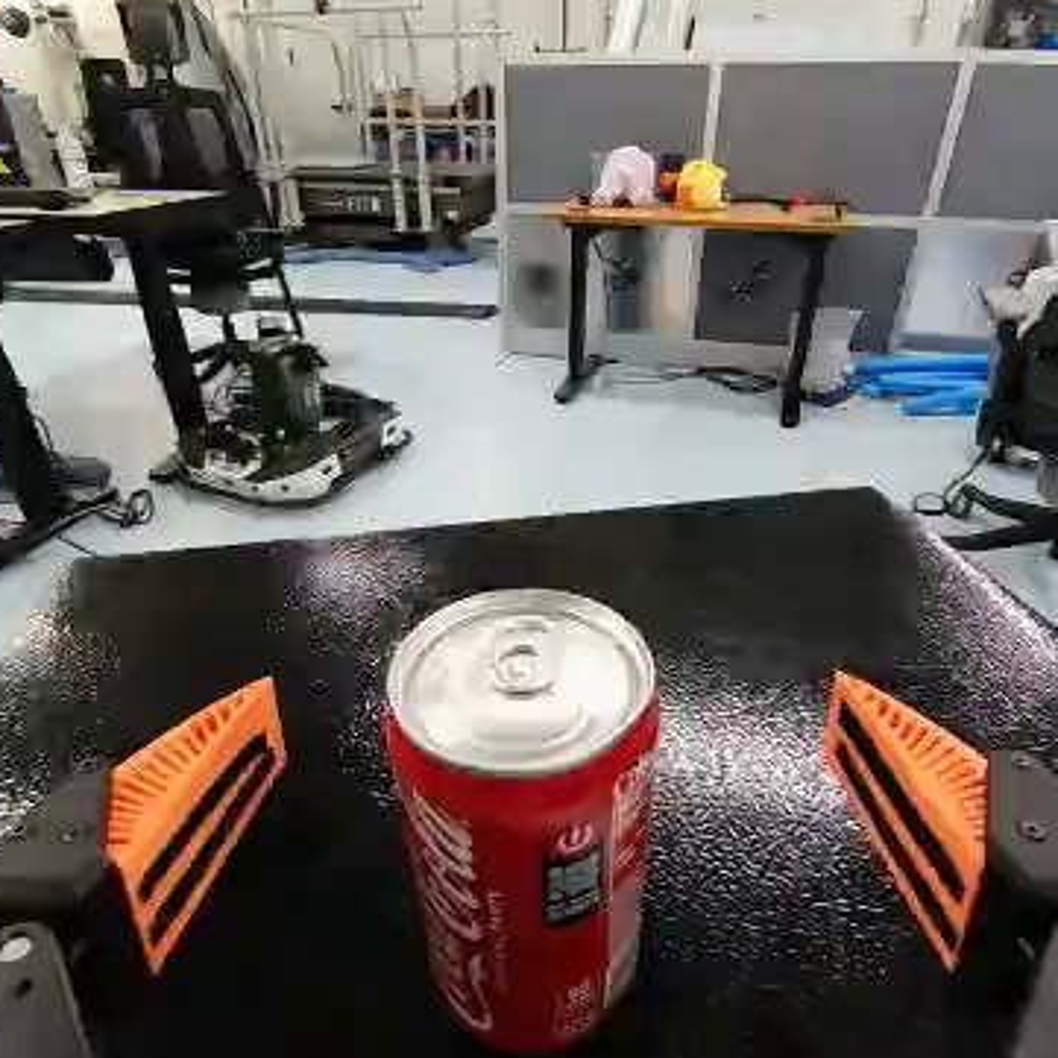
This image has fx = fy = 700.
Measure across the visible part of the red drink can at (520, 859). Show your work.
True span ~ 11.4 cm
Endpoints: (520, 590), (520, 1050)
Span in the image = 1050 - 590 = 460 px
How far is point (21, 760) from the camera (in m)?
0.25
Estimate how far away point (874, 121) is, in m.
2.54
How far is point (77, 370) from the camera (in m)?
3.14
